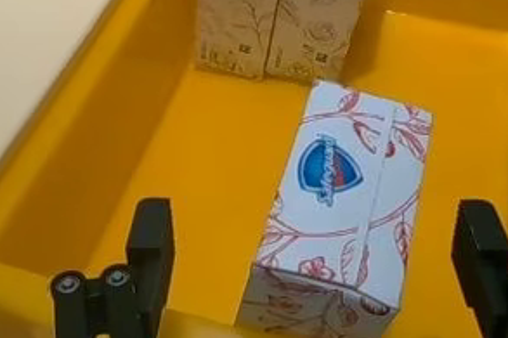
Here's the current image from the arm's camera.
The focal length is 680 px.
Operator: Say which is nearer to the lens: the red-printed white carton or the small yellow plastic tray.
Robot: The red-printed white carton.
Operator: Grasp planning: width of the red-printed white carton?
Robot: 34 millimetres.
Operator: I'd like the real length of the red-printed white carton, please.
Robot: 65 millimetres.
